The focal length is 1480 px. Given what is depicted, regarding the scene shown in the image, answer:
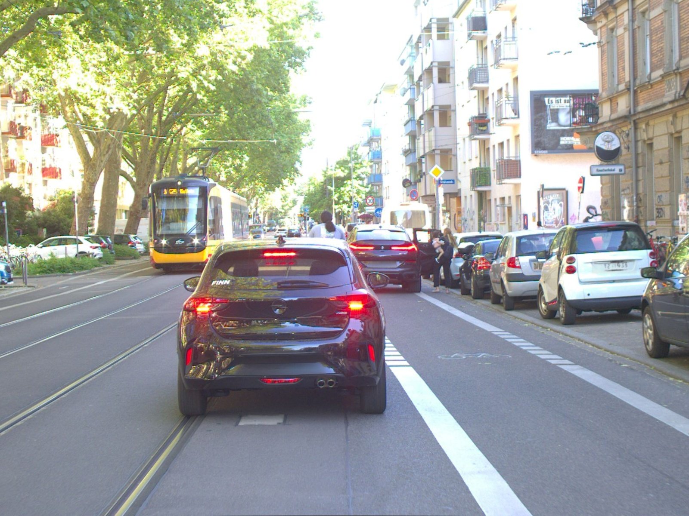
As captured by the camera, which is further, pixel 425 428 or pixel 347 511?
pixel 425 428

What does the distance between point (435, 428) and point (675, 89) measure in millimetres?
31468

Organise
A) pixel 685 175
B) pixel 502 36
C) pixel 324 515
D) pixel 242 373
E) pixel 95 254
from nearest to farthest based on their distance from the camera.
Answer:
1. pixel 324 515
2. pixel 242 373
3. pixel 685 175
4. pixel 95 254
5. pixel 502 36

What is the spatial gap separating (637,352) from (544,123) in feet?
159

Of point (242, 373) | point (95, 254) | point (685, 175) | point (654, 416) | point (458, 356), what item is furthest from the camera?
point (95, 254)

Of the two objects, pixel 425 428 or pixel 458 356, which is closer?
pixel 425 428

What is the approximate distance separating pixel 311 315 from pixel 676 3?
31.5 meters

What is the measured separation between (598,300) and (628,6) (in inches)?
991

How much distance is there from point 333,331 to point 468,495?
2972 millimetres

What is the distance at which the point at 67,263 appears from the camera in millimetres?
60703

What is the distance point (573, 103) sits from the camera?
213 feet

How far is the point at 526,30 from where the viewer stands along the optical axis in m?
69.0

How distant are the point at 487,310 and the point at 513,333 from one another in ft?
21.1

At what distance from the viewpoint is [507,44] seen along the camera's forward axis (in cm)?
7501

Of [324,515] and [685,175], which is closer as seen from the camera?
[324,515]

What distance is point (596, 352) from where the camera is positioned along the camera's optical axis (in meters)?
18.2

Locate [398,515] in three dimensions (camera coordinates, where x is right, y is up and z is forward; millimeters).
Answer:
(291, -1388, 7988)

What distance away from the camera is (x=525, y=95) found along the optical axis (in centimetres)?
6930

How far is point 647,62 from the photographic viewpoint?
1732 inches

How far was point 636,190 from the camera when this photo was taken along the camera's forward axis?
149 ft

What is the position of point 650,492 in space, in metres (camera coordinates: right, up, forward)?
(1.81, -1.38, 8.73)

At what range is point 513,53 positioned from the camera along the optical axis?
67199mm

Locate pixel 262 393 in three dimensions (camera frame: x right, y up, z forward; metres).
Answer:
(-0.66, -1.08, 11.81)
